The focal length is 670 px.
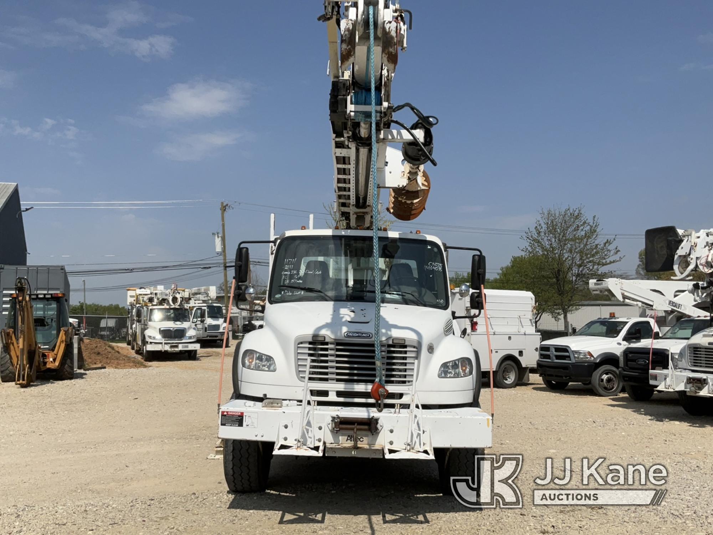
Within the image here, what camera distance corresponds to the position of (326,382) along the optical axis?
590 cm

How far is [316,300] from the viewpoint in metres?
6.75

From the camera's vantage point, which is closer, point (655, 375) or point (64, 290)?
point (655, 375)

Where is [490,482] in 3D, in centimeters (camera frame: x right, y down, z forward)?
(135, 218, 677)

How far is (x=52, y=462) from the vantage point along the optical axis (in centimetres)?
820

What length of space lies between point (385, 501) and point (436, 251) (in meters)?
2.65

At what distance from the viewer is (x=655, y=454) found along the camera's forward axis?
28.5ft

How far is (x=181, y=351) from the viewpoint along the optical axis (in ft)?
91.7

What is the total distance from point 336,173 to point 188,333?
22.1 metres

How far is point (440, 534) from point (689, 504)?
2614 mm

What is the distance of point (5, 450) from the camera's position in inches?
357

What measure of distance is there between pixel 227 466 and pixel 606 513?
3415 millimetres

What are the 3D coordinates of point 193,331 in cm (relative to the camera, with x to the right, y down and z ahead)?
(-698, 272, 2859)

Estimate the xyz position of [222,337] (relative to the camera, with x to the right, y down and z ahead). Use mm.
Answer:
(-7869, 4107, 39188)

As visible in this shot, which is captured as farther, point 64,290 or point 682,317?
point 64,290

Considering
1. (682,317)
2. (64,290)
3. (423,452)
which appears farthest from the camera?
(64,290)

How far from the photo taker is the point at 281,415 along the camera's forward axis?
5.52m

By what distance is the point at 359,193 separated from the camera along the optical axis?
7645 mm

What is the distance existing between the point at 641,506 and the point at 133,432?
732 cm

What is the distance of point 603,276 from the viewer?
3325cm

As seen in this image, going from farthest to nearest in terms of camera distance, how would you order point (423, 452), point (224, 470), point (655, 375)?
point (655, 375), point (224, 470), point (423, 452)

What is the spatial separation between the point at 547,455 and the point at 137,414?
24.7 feet
